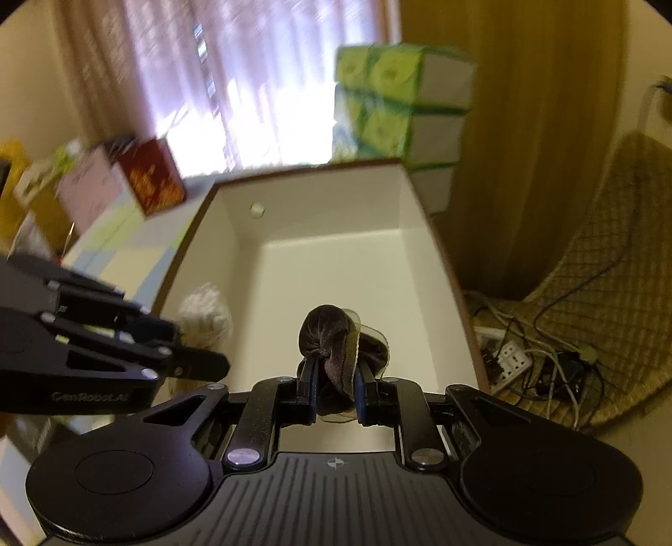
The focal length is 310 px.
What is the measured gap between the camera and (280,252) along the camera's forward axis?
440 millimetres

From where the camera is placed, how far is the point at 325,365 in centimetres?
13.1

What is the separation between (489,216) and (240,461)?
758 mm

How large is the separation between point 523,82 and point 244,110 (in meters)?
1.250

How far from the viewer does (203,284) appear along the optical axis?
1.076ft

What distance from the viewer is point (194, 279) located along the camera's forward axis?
0.308 meters

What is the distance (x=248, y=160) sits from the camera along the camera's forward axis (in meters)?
1.466

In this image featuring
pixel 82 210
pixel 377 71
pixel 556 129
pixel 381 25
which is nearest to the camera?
pixel 377 71

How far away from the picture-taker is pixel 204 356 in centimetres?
15.6

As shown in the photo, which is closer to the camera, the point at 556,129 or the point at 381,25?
the point at 556,129

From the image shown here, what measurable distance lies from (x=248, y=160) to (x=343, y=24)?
32.46 inches

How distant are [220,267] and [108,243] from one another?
394mm

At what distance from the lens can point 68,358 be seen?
0.278 ft

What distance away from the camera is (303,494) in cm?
4.7

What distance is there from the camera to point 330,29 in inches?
37.86

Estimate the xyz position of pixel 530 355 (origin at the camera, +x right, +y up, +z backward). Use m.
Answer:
(0.439, -0.143, -0.602)

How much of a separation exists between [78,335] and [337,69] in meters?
0.574

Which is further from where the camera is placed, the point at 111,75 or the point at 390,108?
the point at 111,75

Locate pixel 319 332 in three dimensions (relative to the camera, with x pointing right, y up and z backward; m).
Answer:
(-0.007, -0.018, -0.143)

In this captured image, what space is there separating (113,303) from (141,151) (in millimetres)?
482

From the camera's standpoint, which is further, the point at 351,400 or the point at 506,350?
the point at 506,350

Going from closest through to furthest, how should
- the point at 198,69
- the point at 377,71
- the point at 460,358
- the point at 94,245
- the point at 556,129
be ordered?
1. the point at 460,358
2. the point at 377,71
3. the point at 556,129
4. the point at 94,245
5. the point at 198,69

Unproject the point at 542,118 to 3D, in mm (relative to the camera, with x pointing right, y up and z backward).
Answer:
(425, 355, -468)
